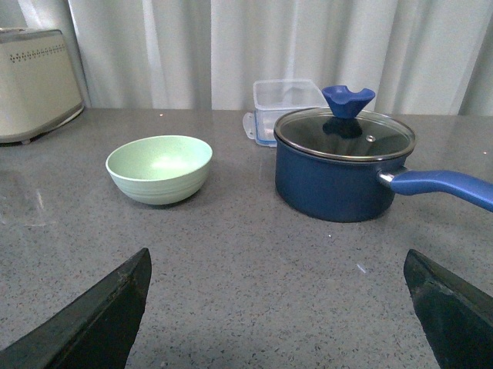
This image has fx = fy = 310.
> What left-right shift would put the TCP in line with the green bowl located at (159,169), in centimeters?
left by 13.7 cm
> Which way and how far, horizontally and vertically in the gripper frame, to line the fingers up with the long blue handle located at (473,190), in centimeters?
right by 17.8 cm, then down by 5.7 cm
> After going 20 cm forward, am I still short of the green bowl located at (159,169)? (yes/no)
yes
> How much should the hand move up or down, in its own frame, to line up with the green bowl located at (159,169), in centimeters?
down by 13.2 cm
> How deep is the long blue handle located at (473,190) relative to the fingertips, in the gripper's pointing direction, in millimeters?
141 mm
